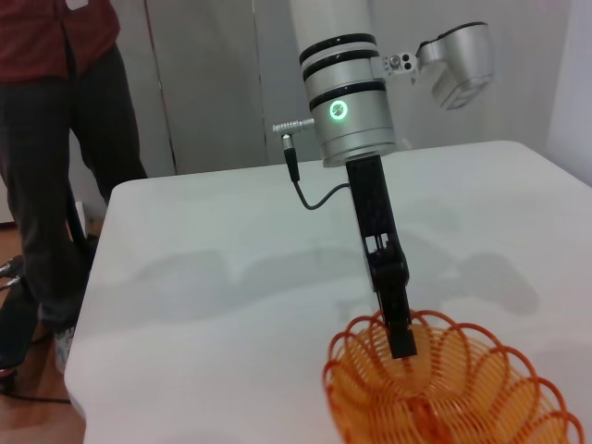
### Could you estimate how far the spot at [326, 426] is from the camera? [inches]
15.8 inches.

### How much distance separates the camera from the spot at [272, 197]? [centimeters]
72.5 centimeters.

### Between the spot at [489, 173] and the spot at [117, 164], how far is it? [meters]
0.965 meters.

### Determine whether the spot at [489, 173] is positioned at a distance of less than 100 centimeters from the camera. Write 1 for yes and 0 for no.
1

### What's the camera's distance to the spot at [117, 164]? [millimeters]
1413 millimeters.

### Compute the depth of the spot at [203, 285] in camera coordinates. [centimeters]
55.6 centimeters.

